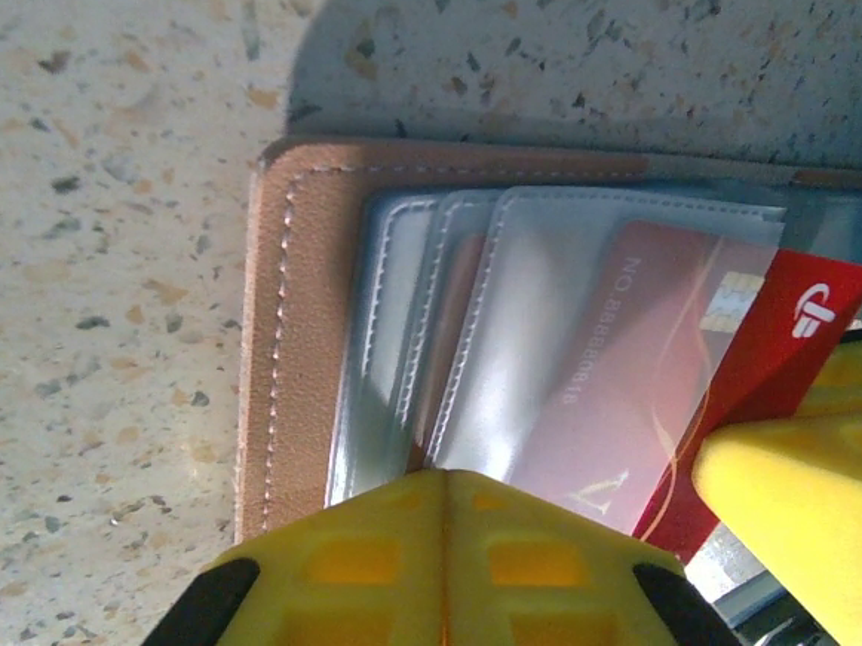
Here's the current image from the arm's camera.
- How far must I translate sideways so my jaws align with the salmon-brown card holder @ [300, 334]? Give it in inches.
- Left: 0.7 inches.
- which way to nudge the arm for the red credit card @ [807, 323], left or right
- Right.
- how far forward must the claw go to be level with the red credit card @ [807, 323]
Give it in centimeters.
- ~2.0 centimeters.
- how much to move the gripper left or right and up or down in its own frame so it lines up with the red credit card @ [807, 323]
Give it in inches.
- Right: 2.5 inches and up: 0.9 inches.
